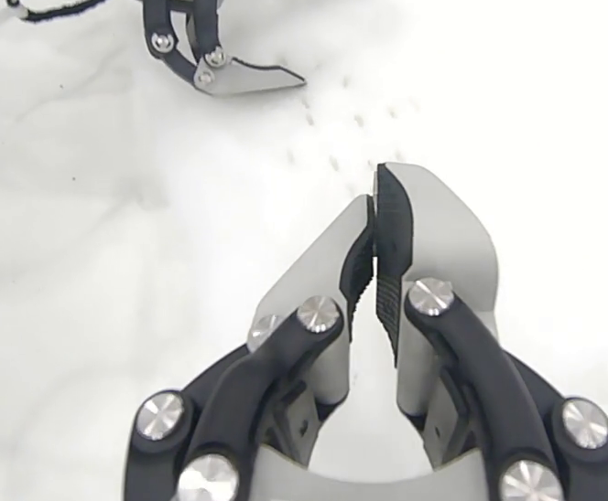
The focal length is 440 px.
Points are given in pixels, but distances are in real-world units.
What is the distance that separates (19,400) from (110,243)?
78 mm

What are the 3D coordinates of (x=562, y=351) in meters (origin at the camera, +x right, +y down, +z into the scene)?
(0.106, 0.042, 0.174)

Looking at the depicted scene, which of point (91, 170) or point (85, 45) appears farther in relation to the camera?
point (85, 45)

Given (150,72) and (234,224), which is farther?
(150,72)

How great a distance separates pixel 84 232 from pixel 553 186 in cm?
23.1

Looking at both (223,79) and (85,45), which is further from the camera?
(85,45)

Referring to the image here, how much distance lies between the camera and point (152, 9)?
19.3 cm

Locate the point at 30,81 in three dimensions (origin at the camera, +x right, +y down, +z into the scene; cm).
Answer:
(-16.7, -10.3, 26.3)

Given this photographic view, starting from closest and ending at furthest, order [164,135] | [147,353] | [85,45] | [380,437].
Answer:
1. [380,437]
2. [147,353]
3. [164,135]
4. [85,45]

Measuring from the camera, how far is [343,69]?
0.232m

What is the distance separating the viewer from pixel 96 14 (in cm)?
27.4

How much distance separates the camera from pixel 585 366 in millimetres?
170

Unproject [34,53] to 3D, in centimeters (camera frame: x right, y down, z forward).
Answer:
(-17.1, -12.5, 27.0)

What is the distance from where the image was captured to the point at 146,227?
0.722 ft

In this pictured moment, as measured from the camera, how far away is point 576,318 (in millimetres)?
176

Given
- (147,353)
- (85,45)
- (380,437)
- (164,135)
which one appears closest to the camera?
(380,437)

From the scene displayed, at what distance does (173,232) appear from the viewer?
0.217 metres

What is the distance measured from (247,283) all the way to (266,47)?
0.140m

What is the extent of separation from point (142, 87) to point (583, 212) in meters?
0.244

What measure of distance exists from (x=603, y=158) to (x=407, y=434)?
0.159m

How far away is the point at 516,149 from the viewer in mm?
203

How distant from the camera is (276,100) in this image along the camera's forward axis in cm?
23.1

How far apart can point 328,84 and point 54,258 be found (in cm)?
16.5
